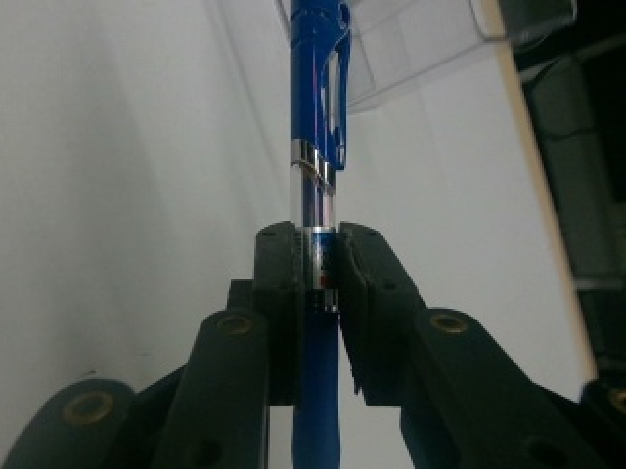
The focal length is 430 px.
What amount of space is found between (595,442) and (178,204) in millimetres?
138

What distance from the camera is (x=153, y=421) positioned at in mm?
60

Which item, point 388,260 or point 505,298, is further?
point 505,298

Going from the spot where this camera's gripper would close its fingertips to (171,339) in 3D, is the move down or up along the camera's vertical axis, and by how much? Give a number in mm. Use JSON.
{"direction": "down", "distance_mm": 31}

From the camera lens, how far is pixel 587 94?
1539 millimetres

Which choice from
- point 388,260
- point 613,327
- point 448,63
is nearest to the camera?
point 388,260

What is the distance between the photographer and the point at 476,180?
0.319 meters

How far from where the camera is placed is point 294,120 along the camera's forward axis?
9.4 centimetres

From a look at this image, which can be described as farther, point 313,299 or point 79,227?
point 79,227

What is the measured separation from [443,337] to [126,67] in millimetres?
145

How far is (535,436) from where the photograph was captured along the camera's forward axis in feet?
0.163

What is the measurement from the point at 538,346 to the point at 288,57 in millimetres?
295

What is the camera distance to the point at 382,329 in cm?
7.4

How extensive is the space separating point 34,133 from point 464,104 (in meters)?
0.287

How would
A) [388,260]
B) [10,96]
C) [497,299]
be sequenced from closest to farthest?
1. [388,260]
2. [10,96]
3. [497,299]

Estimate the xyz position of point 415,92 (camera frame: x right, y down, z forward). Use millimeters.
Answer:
(66, -92, 281)

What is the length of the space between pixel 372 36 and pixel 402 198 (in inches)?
3.96

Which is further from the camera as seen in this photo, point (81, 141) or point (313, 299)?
point (81, 141)

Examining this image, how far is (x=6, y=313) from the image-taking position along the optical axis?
11.6cm

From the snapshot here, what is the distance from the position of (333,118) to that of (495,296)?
0.263 meters

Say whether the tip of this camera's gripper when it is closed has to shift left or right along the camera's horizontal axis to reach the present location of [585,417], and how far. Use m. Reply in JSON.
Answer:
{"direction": "right", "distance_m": 0.038}

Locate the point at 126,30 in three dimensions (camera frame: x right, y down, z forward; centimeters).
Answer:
(-7.0, -7.7, 15.3)

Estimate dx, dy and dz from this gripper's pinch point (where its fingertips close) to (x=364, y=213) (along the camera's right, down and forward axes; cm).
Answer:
(2.8, -1.7, 11.8)

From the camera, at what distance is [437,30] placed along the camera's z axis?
0.161 meters

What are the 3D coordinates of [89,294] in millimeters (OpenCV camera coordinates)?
(-73, 19, 132)

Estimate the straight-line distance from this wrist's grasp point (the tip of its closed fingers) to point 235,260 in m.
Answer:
0.067

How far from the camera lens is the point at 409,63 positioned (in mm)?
172
